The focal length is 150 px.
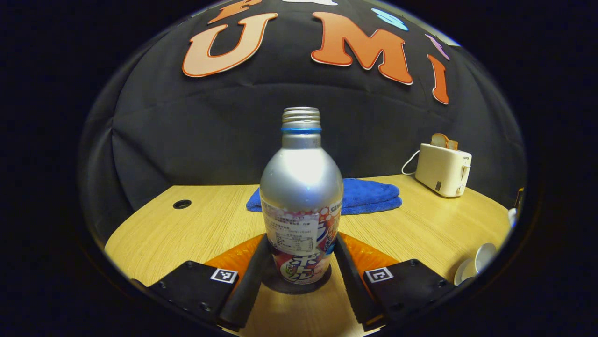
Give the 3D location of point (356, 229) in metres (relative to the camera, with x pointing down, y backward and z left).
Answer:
(0.105, -0.210, -0.093)

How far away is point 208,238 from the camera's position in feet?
0.608

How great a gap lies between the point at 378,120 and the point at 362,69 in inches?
6.59

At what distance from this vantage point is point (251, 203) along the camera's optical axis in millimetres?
276

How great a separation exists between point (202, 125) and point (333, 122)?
327 millimetres

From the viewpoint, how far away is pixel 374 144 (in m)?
0.394

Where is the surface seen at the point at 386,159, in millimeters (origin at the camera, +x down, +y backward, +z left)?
(-43, -431, -288)

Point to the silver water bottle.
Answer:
[301, 187]

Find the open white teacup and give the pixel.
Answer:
(484, 257)

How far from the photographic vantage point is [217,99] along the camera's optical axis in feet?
0.911

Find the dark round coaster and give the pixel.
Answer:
(280, 286)

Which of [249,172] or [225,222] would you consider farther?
[249,172]

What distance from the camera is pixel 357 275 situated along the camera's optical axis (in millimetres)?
65

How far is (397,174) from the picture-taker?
47.5 cm

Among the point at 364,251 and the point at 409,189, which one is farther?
the point at 409,189

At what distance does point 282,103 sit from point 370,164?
1.065 feet

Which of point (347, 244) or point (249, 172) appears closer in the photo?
point (347, 244)

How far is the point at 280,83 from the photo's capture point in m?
0.281

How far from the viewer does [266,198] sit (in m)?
0.091

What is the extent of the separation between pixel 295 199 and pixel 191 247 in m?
0.211
